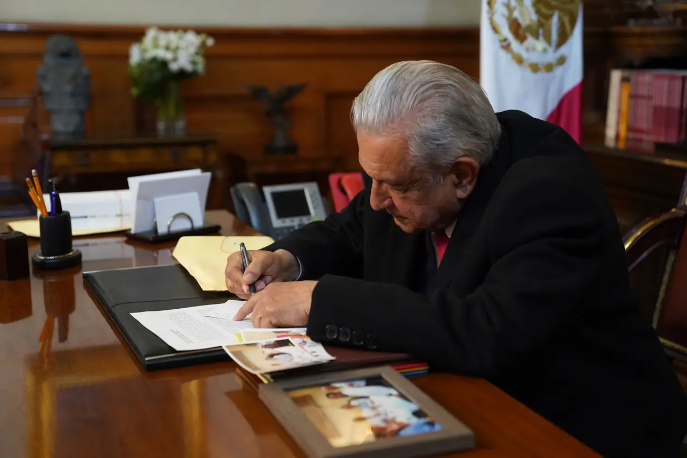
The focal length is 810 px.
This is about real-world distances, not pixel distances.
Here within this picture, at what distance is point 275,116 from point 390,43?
0.95 metres

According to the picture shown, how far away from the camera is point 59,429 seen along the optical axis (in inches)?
41.6

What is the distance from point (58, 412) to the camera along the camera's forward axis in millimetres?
1112

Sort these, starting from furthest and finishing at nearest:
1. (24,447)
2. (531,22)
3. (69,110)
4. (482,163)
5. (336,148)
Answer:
1. (336,148)
2. (69,110)
3. (531,22)
4. (482,163)
5. (24,447)

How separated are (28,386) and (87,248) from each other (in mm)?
1019

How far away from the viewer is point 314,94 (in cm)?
515

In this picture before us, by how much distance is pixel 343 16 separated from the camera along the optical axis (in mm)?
5117

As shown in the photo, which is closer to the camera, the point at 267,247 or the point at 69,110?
the point at 267,247

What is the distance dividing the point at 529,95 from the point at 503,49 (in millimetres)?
247

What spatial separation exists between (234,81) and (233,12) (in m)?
0.41

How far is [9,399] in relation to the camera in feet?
3.81

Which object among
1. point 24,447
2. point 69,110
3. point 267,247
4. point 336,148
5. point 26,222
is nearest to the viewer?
point 24,447

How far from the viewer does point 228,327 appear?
141 cm

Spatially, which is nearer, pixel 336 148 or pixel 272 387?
pixel 272 387

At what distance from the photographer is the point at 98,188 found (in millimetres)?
4418

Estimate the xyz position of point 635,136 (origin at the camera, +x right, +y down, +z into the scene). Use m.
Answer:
(1.49, -0.47, 4.12)

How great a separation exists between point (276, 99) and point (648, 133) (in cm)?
210

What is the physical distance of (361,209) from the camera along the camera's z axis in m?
1.97

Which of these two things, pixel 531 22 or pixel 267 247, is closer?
pixel 267 247

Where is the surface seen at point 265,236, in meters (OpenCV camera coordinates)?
(-0.22, 0.02, 2.28)

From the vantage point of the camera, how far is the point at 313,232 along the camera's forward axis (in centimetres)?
193

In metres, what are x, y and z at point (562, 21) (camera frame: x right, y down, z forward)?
(0.99, -0.94, 3.68)

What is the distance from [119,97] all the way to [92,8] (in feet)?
1.69
